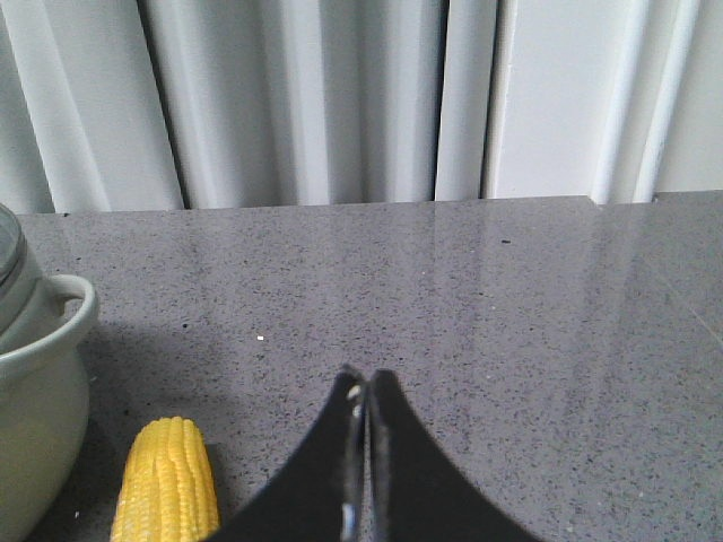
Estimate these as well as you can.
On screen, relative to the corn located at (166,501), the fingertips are higher.
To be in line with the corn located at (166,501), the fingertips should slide 9 cm to the left.
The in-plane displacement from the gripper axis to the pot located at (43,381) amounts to 16 cm to the left and 8 cm down.
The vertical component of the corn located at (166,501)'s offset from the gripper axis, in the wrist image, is 13 cm down.
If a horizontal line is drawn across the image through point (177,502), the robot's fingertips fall above it.
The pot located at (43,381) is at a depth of 28 cm.
